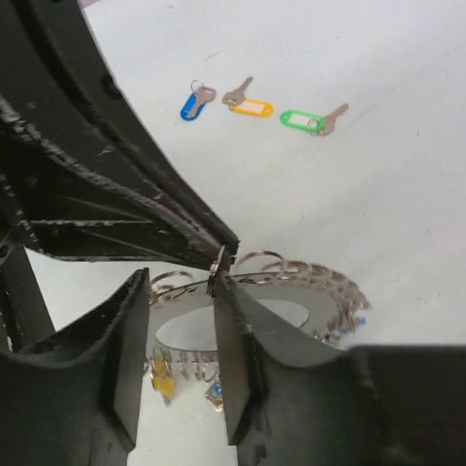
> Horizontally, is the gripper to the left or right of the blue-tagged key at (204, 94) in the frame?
Left.
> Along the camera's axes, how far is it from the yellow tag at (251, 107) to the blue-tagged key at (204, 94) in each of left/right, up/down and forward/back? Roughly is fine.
5 cm left, 2 cm up, 2 cm forward.
